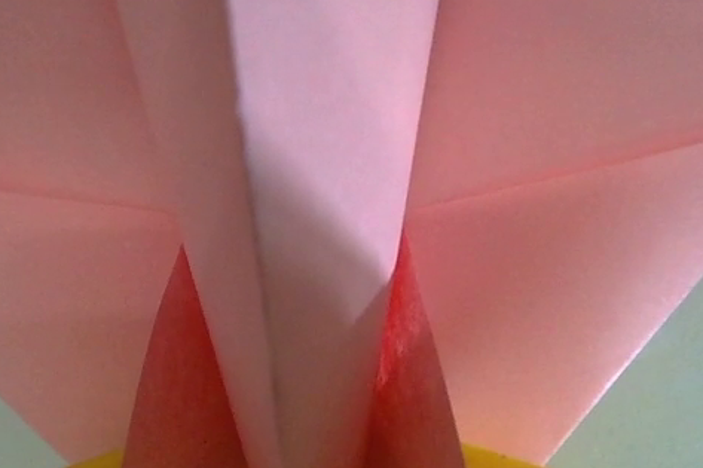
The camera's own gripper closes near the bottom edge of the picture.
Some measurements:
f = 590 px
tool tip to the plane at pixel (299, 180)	5.2 cm.
